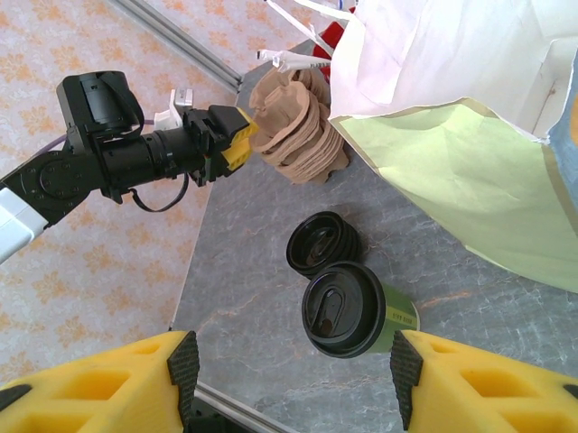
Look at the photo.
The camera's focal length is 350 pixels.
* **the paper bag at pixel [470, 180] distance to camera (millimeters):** 171
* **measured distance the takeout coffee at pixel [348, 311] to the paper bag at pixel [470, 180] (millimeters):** 176
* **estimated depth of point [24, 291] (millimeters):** 619
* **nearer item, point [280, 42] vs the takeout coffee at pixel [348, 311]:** takeout coffee at pixel [348, 311]
